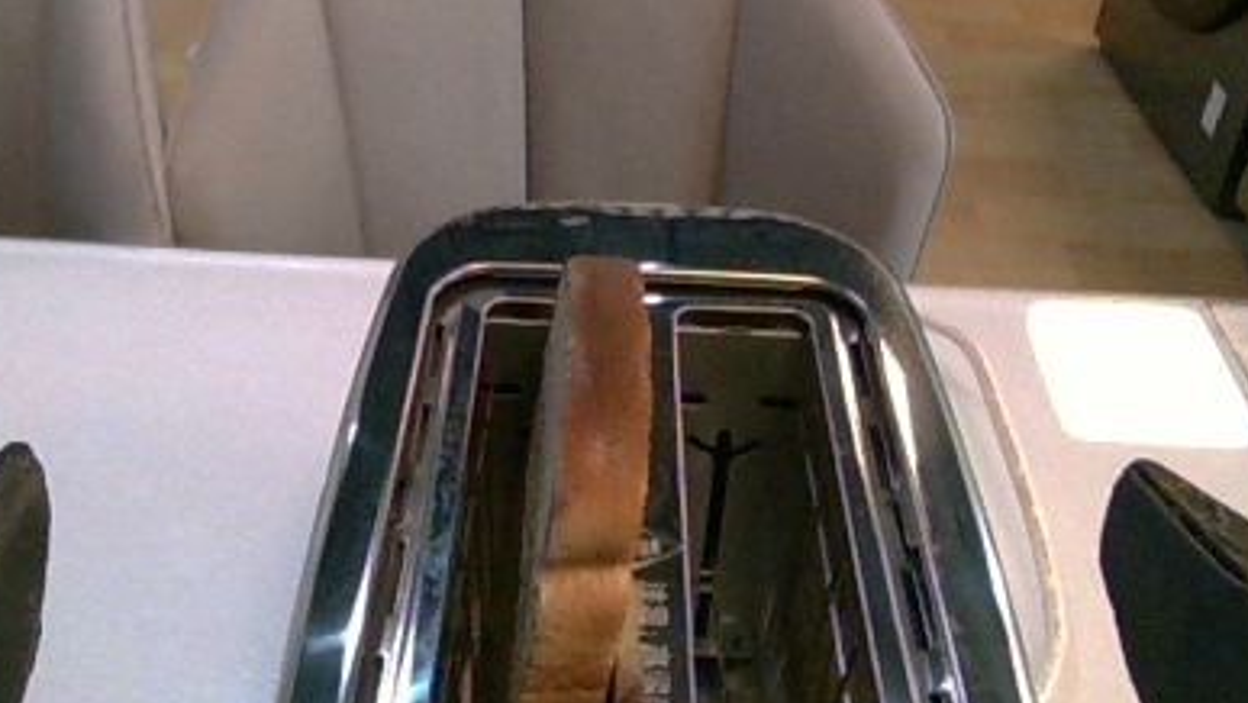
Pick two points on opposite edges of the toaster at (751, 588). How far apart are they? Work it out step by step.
Actual size ≈ 15.5 cm
Edge pixels: (301, 588), (1004, 588)
Size in the image = 1004 − 301 = 703 px
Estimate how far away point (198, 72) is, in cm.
79.8
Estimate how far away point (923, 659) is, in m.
0.268
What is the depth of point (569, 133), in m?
0.910
